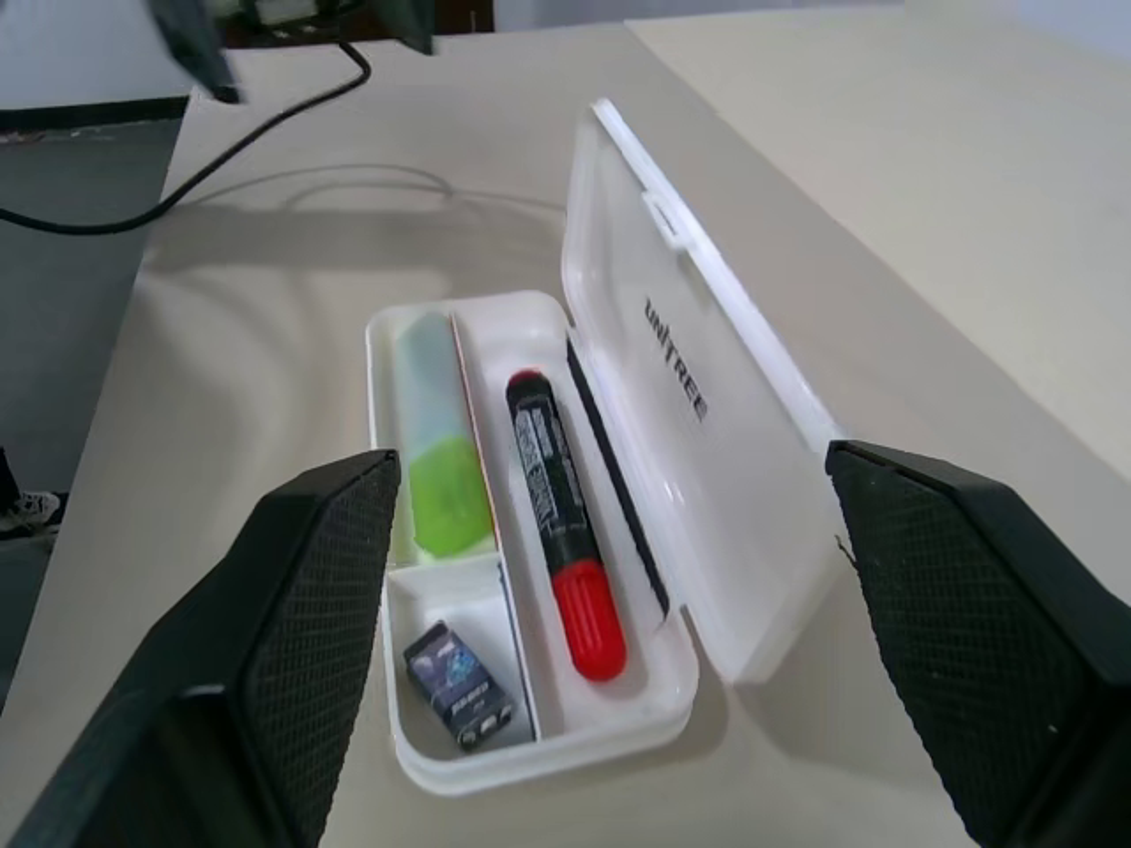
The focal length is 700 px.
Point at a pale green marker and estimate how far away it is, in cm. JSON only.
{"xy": [437, 440], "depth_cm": 25.0}
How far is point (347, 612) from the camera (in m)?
0.078
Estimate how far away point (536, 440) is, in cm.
24.9
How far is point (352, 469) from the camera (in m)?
0.090
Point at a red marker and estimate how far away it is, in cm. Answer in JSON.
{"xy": [578, 578], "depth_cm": 20.7}
